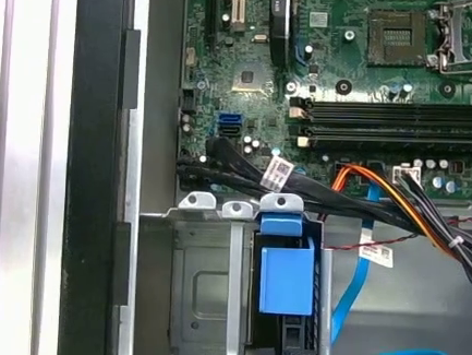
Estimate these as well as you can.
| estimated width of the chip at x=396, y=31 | 41 millimetres |
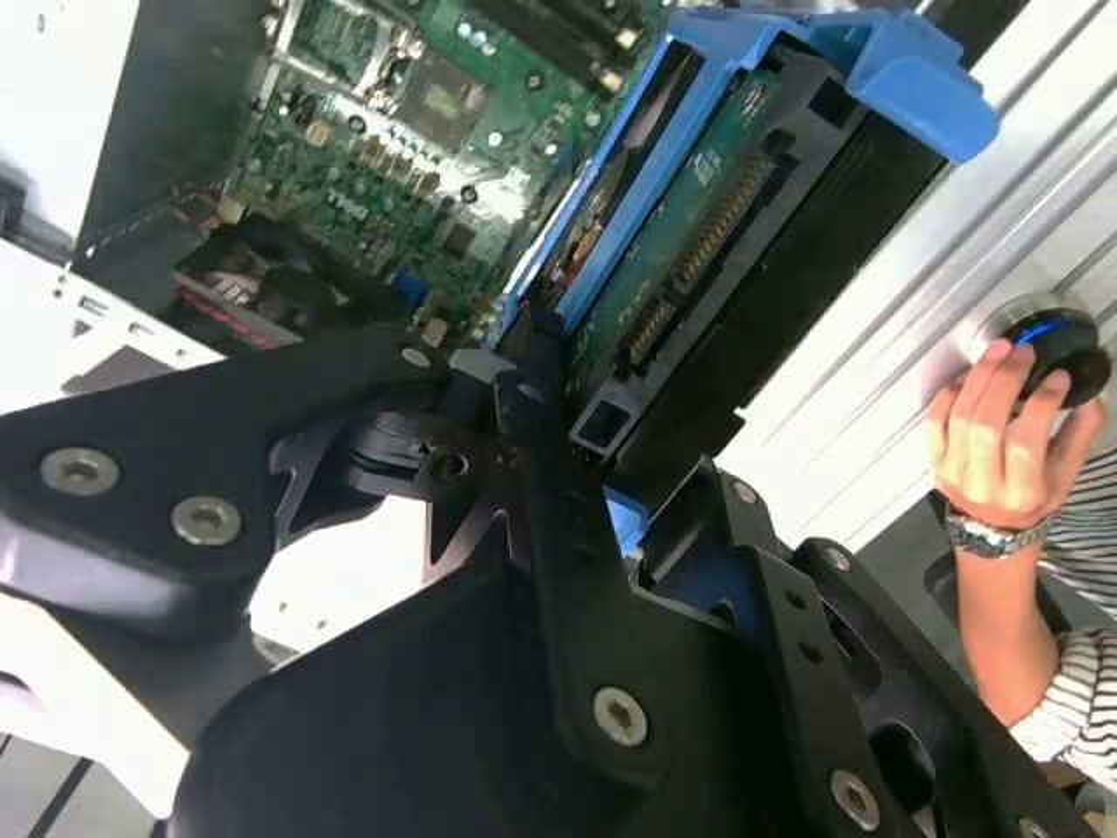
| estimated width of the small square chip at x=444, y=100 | 43 millimetres |
